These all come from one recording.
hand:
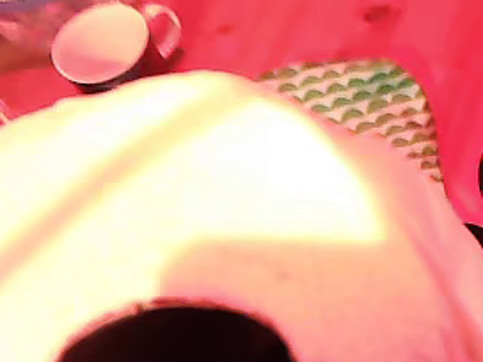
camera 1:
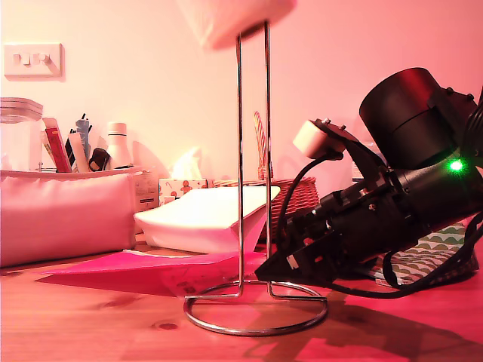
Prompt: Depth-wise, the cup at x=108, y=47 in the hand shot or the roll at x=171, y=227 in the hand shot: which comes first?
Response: the roll

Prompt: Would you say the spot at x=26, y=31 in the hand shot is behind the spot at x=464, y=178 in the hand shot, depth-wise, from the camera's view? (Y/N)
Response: Y

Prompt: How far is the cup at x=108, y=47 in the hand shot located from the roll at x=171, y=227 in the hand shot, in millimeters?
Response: about 619 millimetres

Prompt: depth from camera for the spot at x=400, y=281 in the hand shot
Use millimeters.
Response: about 97 millimetres

